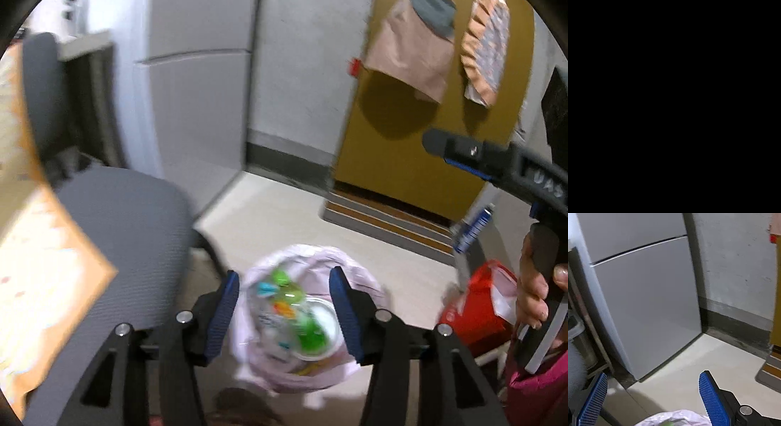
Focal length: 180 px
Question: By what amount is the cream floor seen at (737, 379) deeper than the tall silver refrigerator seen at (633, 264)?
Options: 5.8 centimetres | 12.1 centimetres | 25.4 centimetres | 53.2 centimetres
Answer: 12.1 centimetres

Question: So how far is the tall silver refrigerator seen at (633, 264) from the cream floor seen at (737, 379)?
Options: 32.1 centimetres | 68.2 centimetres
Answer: 68.2 centimetres

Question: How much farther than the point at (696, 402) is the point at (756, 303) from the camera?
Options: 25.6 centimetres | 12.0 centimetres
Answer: 12.0 centimetres

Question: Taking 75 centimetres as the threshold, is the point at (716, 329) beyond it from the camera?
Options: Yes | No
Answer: Yes

